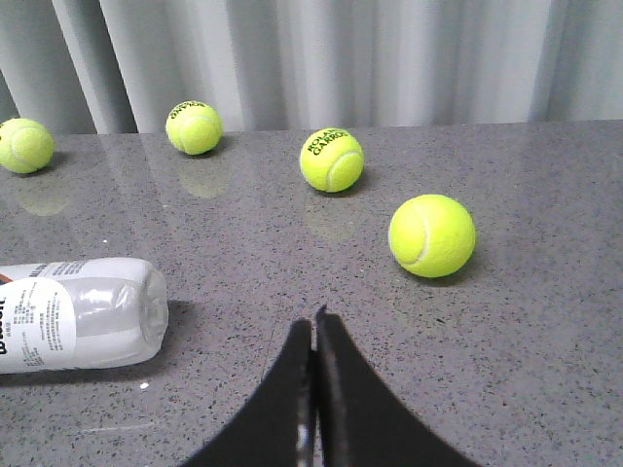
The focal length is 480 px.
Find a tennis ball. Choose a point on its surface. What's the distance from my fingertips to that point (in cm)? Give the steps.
Where the fingertips would meet: pixel (320, 353), depth ≈ 11.7 cm
Tennis ball: pixel (431, 235), depth ≈ 35.7 cm
Ahead = object depth - fingertip depth = 35.7 - 11.7 = 24.0 cm
Right of the fingertips ≈ 8.9 cm
Down from the fingertips ≈ -2.2 cm
Total distance = sqrt(ahead^2 + right^2 + down^2) = sqrt(24.0^2 + 8.9^2 + (-2.2)^2) = 25.7 cm
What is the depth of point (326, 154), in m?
0.48
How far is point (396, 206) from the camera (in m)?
0.48
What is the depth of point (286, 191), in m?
0.53
